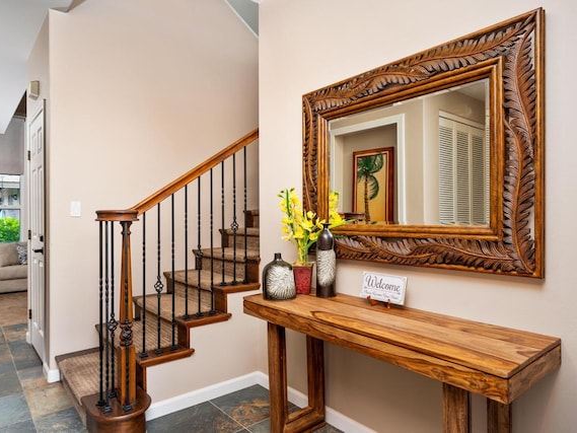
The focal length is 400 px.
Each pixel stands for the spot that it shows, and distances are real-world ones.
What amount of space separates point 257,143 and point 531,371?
3.27 meters

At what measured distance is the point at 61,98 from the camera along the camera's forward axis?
2876mm

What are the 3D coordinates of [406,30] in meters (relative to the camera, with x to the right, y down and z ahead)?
(0.52, -0.82, 1.77)

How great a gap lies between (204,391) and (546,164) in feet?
7.28

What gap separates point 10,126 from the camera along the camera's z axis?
22.1 feet

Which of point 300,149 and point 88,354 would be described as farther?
point 88,354

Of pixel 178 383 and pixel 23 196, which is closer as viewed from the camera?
pixel 178 383

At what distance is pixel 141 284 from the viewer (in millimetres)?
3311

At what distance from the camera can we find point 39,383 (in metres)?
2.79

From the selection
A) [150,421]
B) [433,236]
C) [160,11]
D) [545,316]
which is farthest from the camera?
[160,11]

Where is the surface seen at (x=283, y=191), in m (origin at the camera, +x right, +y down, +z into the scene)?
(-0.03, -0.14, 2.27)

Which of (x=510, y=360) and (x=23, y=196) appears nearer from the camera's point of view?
(x=510, y=360)

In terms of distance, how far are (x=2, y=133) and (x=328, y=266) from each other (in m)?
6.94

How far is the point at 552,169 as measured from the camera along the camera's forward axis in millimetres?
1349

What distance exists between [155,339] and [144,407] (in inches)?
24.1

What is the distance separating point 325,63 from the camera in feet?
7.08

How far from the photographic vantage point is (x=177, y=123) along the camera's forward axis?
346 cm

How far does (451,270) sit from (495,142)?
525 millimetres

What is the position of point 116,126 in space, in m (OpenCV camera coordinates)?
(-1.37, -0.71, 3.14)

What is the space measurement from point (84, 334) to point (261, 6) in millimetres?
2677

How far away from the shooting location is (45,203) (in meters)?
2.99

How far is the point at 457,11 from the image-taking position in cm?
158

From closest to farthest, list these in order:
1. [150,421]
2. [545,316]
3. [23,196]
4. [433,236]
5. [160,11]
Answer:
[545,316] < [433,236] < [150,421] < [160,11] < [23,196]
